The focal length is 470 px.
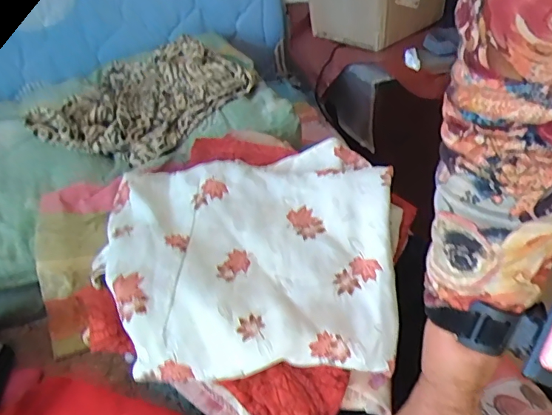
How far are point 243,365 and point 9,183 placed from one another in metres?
0.501

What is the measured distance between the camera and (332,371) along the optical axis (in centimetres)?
41.2

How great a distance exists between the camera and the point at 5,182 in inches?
27.50

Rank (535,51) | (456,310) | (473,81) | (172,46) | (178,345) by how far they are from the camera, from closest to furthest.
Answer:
(535,51), (473,81), (456,310), (178,345), (172,46)

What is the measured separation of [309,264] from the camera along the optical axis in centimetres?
45.6

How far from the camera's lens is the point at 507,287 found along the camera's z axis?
1.078ft

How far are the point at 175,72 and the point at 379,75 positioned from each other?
0.361 metres

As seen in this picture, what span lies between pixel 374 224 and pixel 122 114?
1.475 ft

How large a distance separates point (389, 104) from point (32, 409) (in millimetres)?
722

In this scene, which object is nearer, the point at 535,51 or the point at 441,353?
the point at 535,51

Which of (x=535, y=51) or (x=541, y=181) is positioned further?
(x=541, y=181)

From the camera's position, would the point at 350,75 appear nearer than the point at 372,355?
No

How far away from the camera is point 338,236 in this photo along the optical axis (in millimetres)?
479

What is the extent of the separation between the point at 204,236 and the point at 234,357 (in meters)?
0.130

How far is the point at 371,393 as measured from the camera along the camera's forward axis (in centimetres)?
42.4

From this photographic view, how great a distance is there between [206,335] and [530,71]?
306 mm

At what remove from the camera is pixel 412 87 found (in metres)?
0.860

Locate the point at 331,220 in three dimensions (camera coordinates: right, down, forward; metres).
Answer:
(0.057, 0.013, 0.486)

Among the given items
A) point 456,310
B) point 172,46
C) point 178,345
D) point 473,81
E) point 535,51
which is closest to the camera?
point 535,51

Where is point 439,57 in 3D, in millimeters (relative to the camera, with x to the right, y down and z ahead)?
(305, -279, 874)

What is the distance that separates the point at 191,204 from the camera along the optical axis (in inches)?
20.25

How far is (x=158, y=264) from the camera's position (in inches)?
17.46

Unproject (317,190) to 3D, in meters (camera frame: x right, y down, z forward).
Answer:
(0.045, -0.019, 0.514)
